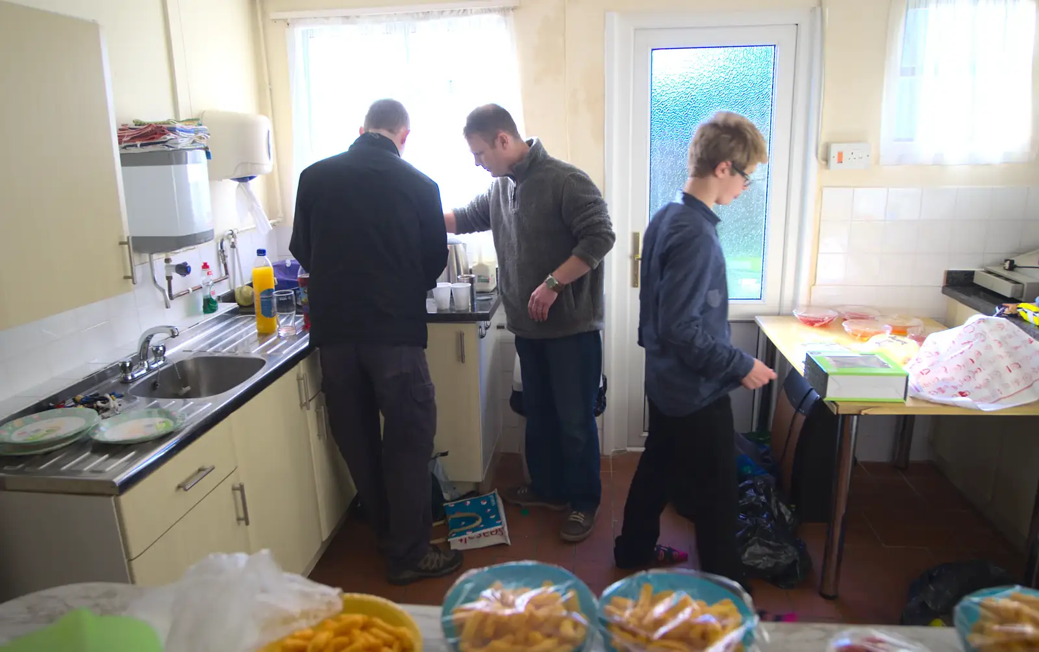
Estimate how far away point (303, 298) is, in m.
2.613
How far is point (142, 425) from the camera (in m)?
1.672
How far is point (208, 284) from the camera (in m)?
2.686
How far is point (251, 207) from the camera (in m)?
2.891
